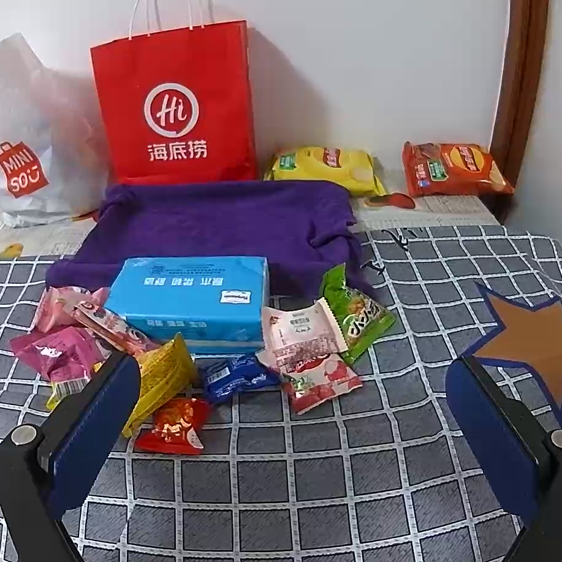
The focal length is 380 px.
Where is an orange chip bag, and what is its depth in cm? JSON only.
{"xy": [450, 169], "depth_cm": 59.4}
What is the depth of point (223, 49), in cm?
45.2
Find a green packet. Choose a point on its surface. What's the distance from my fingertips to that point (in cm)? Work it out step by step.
Where the fingertips would meet: at (295, 355), depth: about 12.9 cm
Green packet: at (361, 318), depth: about 34.4 cm
Ahead = object depth - fingertip depth = 34.4 - 12.9 = 21.5 cm
Right of the fingertips: about 6.3 cm
Down from the fingertips: about 2.7 cm
Distance = sqrt(ahead^2 + right^2 + down^2) = sqrt(21.5^2 + 6.3^2 + 2.7^2) = 22.6 cm
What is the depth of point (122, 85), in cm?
47.4
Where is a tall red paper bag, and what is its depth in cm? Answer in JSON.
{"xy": [174, 92], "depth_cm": 48.8}
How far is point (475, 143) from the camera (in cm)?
65.8
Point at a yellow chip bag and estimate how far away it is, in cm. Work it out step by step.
Location: (344, 166)
Edge pixels: (275, 158), (376, 176)
Span in the image = sqrt((376 - 275)^2 + (176 - 158)^2) = 103 px
Real span: about 16.4 cm
Depth = focal length * real span / span in the image = 380 * 16.4 / 103 = 60.5 cm
